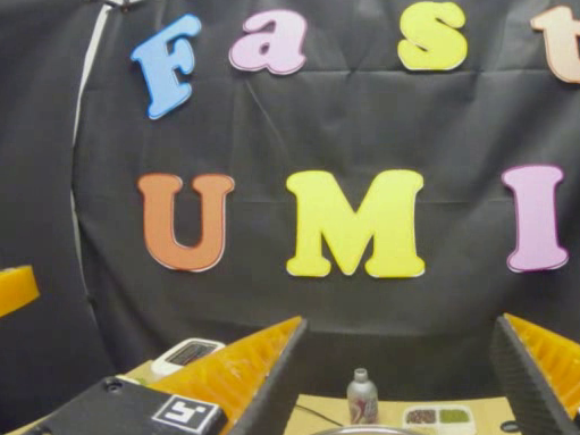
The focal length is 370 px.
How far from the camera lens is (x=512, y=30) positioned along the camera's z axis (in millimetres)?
798

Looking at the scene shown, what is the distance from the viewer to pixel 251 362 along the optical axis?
0.409 feet

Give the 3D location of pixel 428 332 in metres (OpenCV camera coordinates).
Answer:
(0.334, 0.343, 0.860)

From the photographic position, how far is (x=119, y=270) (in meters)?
1.11

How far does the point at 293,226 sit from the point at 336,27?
0.68 m

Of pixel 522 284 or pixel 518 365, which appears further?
pixel 522 284

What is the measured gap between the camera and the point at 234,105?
1.03 m

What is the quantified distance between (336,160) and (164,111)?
1.890 feet

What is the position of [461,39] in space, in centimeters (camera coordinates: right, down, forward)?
(45.8, -57.7, 85.0)

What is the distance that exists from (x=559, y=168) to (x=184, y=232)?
3.400 ft

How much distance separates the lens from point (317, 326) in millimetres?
959

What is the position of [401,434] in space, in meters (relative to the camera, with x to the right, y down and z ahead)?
(0.174, 0.491, 0.586)

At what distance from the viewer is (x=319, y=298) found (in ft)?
3.14

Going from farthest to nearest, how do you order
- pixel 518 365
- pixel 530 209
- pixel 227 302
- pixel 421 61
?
pixel 227 302
pixel 421 61
pixel 530 209
pixel 518 365

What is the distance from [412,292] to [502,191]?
0.37 meters

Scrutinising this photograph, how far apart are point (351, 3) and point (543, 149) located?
2.531 feet

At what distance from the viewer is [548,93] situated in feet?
2.46

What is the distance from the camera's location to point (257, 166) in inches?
40.06

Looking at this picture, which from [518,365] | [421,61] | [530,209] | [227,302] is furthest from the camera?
[227,302]

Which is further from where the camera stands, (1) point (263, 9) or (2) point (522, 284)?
(1) point (263, 9)

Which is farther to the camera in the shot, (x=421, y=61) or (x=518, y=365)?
(x=421, y=61)

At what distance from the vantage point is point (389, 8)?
0.93 meters

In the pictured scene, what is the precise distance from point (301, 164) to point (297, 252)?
265 millimetres
